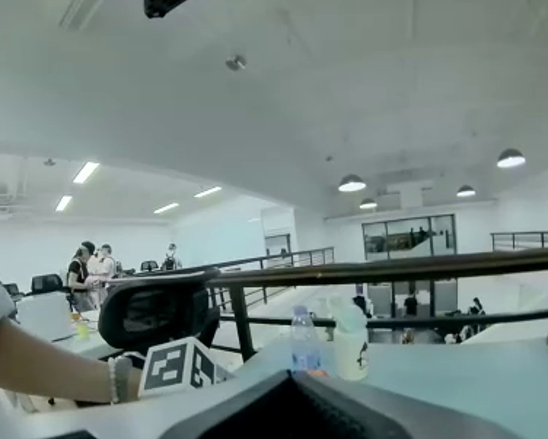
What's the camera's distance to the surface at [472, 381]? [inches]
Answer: 11.9 in from the camera.
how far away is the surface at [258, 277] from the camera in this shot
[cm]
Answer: It's about 95.8 cm away.
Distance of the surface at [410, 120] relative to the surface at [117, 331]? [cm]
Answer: About 530.3 cm apart.
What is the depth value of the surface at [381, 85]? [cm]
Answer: The camera is 326.9 cm from the surface at [381, 85].
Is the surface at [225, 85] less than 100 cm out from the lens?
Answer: No.
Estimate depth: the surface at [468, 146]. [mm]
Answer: The camera is 4381 mm from the surface at [468, 146].
